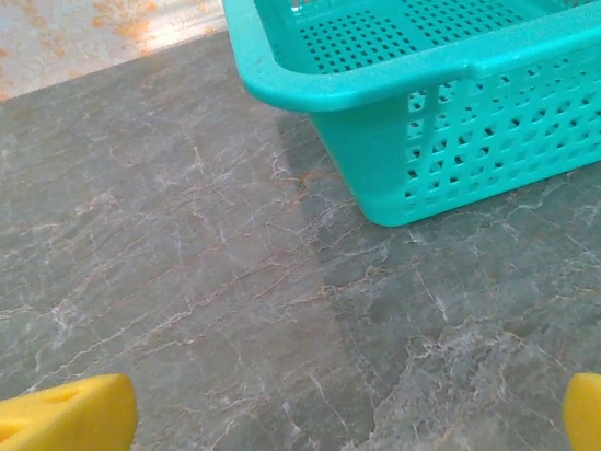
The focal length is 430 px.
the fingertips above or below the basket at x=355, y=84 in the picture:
below
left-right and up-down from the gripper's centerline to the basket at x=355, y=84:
right: 0.2 cm and up: 5.8 cm
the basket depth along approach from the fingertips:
5.4 cm
